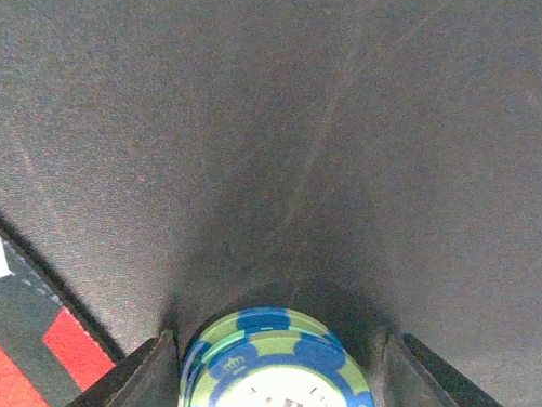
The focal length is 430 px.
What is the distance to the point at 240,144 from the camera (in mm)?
84

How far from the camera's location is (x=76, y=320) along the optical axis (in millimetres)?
90

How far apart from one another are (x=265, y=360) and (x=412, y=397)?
2.8 centimetres

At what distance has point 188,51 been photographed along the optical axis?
80 millimetres

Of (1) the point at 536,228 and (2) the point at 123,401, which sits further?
(1) the point at 536,228

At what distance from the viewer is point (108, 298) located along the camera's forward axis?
0.091m

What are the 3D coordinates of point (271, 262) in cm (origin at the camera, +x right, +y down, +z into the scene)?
(0.0, 1.3, 9.0)

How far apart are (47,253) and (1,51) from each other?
0.040 metres

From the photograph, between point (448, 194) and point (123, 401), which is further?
point (448, 194)

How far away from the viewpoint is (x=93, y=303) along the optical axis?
91mm

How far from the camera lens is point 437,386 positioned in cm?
6.8

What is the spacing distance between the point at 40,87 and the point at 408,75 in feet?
0.231

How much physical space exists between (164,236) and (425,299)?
5.8 cm

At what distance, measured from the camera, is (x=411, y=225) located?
0.089 meters

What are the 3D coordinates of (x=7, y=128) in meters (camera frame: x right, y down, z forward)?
(-0.052, -0.015, 0.082)

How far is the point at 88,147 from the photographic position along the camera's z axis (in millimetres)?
83

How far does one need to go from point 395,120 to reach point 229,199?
0.036m

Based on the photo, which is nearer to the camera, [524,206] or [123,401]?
[123,401]

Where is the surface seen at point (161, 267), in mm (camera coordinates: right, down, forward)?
(-23, 14, 90)

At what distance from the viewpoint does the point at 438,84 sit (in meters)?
0.082
